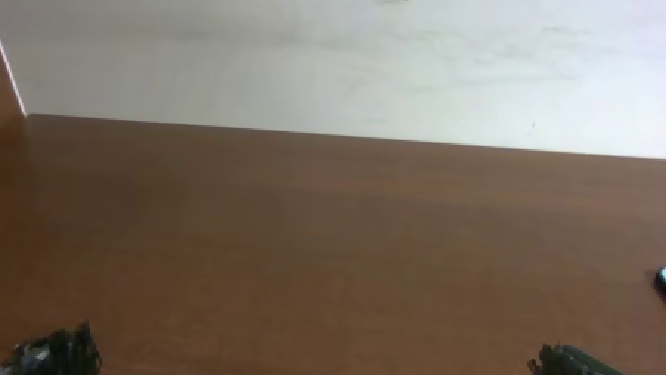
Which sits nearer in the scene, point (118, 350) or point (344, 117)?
point (118, 350)

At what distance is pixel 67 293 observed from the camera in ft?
1.174

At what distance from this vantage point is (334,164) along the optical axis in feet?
1.814

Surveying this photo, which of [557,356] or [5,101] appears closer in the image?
[557,356]

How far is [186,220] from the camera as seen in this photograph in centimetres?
44.8

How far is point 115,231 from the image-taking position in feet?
1.417

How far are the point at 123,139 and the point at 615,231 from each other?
56.3 cm

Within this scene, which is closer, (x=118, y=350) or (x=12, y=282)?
(x=118, y=350)

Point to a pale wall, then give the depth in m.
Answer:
(369, 34), 0.562 m

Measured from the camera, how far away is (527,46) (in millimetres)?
544

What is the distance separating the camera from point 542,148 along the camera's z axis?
1.952 ft

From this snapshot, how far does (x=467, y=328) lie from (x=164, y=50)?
492mm

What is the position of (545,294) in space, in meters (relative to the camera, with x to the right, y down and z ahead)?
(0.162, 0.082, 0.366)

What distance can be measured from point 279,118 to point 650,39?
431mm

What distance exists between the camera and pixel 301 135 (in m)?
0.630

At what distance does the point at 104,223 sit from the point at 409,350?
302mm

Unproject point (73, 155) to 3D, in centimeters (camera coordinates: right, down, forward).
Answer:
(-31.1, -3.8, 56.7)

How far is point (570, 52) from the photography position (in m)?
0.540
